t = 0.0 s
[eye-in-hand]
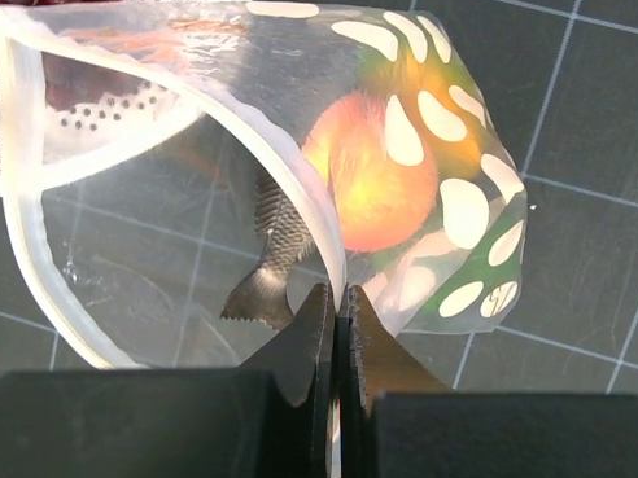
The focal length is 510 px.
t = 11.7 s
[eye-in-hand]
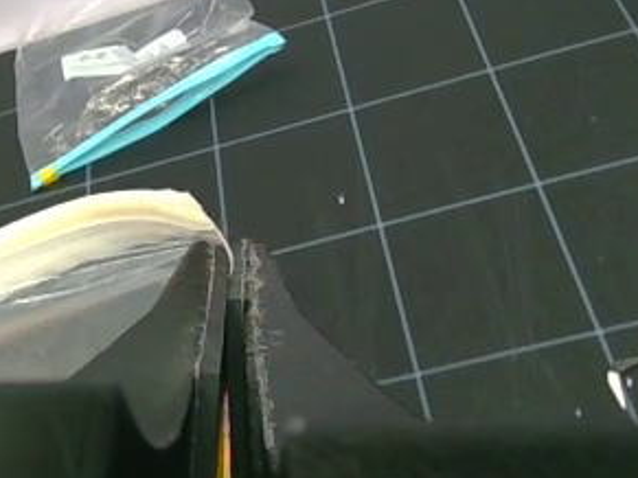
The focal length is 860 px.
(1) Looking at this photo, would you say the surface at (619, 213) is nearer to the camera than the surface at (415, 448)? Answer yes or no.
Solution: no
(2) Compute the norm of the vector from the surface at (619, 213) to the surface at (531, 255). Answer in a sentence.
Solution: Taking depth into account, the surface at (619, 213) and the surface at (531, 255) are 5.9cm apart.
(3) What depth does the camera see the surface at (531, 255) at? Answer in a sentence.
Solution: In camera coordinates, the surface at (531, 255) has a depth of 53.8cm.
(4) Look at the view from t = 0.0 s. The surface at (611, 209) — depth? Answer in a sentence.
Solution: The distance between the lens and the surface at (611, 209) is 33.3cm.
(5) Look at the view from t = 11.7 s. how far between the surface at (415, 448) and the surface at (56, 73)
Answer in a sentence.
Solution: The surface at (415, 448) and the surface at (56, 73) sit about 71.2cm from each other.
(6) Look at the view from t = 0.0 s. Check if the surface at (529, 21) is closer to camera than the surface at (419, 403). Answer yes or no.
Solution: no
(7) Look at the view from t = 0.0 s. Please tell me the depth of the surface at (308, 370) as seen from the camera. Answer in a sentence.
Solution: Judging by eye, the surface at (308, 370) is 8.2cm from the camera.
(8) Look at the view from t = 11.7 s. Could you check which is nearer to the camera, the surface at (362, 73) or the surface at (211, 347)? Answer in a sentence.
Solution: Of the surface at (211, 347) and the surface at (362, 73), the one nearer the lens is the surface at (211, 347).
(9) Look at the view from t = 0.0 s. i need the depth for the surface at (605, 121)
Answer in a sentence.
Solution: From where the picture was taken, the surface at (605, 121) is about 32.6cm away.
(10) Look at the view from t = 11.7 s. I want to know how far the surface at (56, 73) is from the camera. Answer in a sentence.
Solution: From the lens, the surface at (56, 73) is about 69.6cm away.
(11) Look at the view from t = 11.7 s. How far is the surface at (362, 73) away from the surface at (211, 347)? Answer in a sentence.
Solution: Between the surface at (362, 73) and the surface at (211, 347), the distance is 57.1cm.
